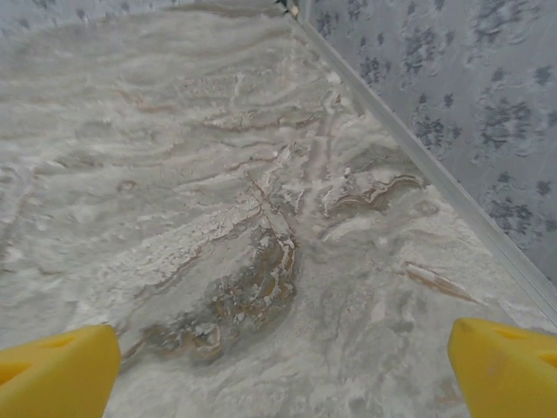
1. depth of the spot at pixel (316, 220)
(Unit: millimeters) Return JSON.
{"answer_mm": 259}
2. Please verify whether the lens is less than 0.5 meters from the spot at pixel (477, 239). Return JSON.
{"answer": true}
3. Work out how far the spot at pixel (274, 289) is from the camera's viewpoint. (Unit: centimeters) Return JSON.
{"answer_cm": 22.8}
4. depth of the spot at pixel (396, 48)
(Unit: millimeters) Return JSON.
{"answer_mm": 367}
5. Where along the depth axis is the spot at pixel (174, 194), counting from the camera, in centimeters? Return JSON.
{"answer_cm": 26.6}
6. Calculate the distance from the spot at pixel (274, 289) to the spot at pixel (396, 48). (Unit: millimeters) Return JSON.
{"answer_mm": 298}
